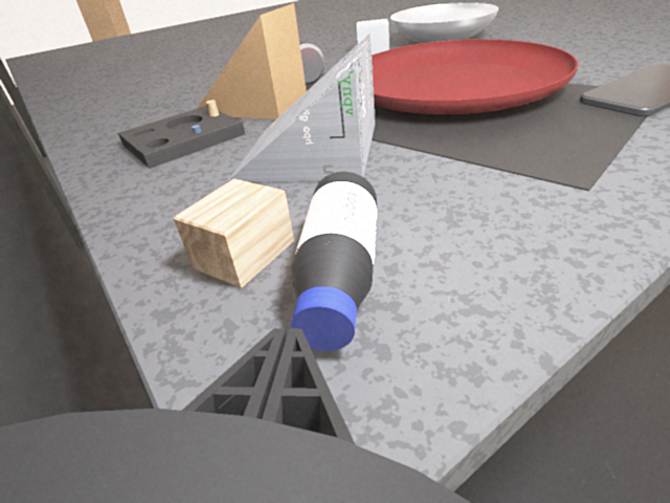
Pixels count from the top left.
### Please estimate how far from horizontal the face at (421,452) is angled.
0°

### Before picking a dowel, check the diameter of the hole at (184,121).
4 cm

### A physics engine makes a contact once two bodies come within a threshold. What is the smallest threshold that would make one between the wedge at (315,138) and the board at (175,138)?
2 cm

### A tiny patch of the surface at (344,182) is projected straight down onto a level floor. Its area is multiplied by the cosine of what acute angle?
9°

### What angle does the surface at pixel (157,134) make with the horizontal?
1°

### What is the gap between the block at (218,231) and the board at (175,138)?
17 cm

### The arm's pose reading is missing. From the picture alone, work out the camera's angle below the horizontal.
36°

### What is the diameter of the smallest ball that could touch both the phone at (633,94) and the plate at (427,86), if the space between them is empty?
2 cm

